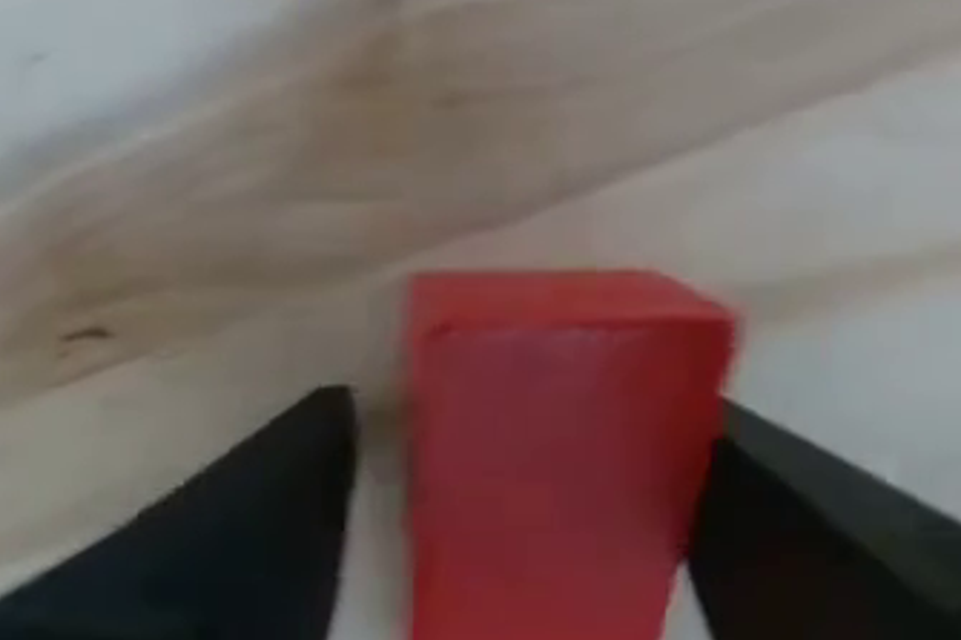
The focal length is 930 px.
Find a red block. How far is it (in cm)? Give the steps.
Location: (557, 469)
Edge pixels: (408, 506), (695, 506)
Apparent size = 695 - 408 = 287 px
Actual size ≈ 2.8 cm
Depth = focal length × actual size / apparent size = 930 × 2.8 / 287 = 9.1 cm
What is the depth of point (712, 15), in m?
0.107
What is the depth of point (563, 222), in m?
0.108
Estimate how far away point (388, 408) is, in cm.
10.9
